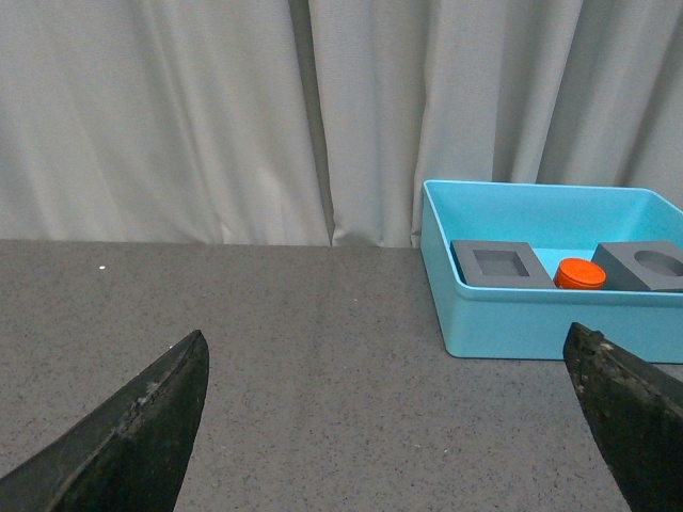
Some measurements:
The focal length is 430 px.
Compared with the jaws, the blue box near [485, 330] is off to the right.
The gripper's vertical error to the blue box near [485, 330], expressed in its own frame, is 7.9 inches down.
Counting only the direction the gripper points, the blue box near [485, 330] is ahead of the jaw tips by 9.9 inches.
